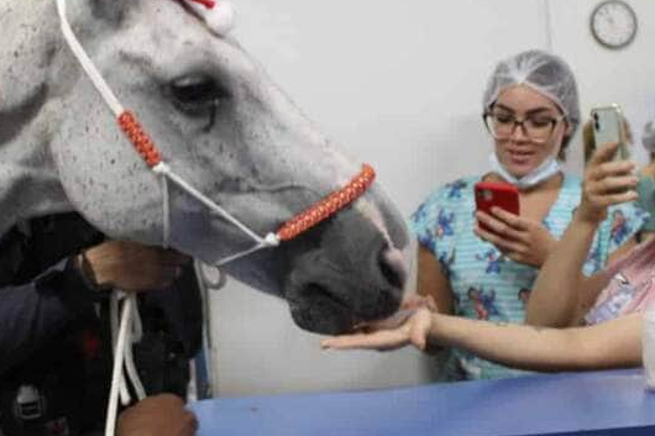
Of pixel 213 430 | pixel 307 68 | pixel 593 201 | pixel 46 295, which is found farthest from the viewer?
pixel 307 68

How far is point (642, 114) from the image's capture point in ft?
17.2

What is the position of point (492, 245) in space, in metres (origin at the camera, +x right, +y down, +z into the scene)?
(0.34, 0.05, 1.87)

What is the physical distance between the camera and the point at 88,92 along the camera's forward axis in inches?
42.1

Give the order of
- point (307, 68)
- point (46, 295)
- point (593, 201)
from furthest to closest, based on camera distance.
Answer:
1. point (307, 68)
2. point (593, 201)
3. point (46, 295)

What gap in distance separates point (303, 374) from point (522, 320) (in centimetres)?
54

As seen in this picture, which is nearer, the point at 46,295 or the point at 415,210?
the point at 46,295

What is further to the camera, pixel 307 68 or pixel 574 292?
pixel 307 68

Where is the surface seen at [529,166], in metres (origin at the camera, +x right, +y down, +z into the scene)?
(0.44, -0.12, 1.96)

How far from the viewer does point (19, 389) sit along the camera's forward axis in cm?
120

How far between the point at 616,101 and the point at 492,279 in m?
3.57

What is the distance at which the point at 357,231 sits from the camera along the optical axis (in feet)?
3.72

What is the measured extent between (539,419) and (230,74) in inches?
25.9

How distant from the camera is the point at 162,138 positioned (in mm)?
1091

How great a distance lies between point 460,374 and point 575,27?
897 millimetres

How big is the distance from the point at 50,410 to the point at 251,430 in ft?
0.99

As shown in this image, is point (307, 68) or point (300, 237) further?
point (307, 68)

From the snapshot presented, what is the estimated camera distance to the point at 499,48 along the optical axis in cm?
211

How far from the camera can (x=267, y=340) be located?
207 cm

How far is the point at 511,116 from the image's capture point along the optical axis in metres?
1.91

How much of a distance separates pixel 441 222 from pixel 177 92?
38.6 inches

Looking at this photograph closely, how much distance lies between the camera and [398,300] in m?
1.19

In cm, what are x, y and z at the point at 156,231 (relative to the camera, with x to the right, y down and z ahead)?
(-22, 2, 110)
